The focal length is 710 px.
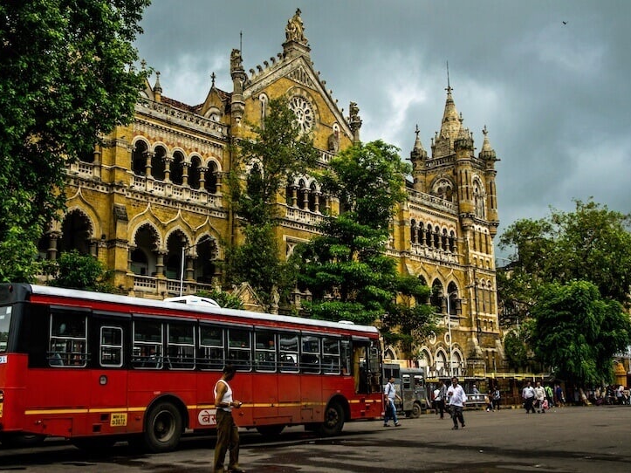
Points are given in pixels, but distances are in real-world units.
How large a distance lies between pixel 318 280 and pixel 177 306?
16.7 m

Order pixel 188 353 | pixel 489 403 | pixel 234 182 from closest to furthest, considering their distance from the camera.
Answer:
pixel 188 353
pixel 234 182
pixel 489 403

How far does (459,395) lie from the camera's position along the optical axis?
21.1m

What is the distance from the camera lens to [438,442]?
15964 millimetres

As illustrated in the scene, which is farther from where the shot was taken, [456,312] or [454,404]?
[456,312]

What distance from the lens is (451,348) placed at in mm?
49089

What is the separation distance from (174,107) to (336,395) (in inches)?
790

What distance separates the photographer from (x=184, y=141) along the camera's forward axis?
3469 cm

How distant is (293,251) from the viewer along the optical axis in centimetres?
3384

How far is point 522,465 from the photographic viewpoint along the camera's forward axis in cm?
1159

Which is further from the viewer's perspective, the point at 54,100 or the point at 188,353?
the point at 54,100

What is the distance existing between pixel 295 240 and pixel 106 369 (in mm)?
25147

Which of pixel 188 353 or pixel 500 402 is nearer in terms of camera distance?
pixel 188 353

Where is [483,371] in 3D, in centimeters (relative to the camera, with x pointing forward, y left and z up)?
(4936, -1163, -936)

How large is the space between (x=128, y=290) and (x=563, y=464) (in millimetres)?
22265

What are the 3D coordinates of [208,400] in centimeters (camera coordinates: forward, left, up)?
(1532, 232, -354)

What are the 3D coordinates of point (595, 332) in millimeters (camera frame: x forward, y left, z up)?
(44194, -17381, -5929)

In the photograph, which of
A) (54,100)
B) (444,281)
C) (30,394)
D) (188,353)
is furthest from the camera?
(444,281)

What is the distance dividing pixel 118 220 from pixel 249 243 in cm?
576

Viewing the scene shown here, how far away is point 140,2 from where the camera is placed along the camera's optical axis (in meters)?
22.0

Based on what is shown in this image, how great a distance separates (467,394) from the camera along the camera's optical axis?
40.0m

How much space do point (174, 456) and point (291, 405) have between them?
4444 millimetres

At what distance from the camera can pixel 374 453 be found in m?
13.8
